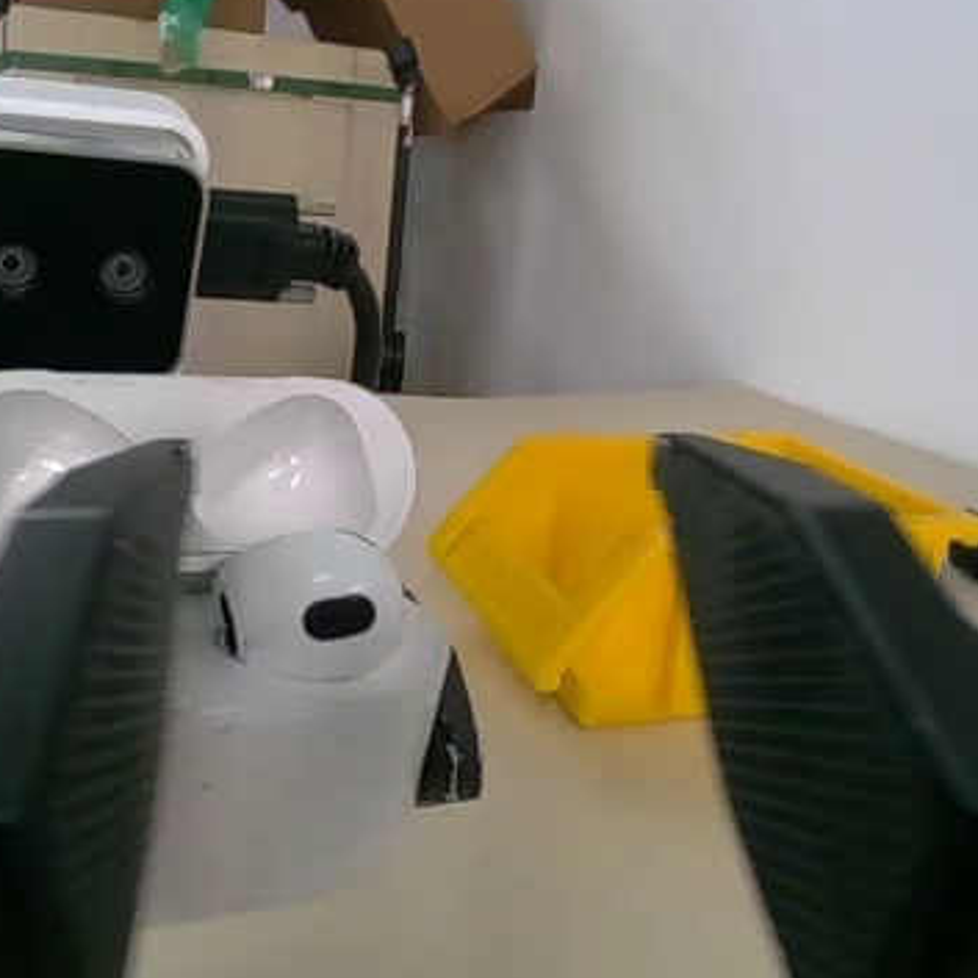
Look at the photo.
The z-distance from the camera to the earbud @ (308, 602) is 10 centimeters.
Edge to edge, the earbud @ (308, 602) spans 2 centimeters.
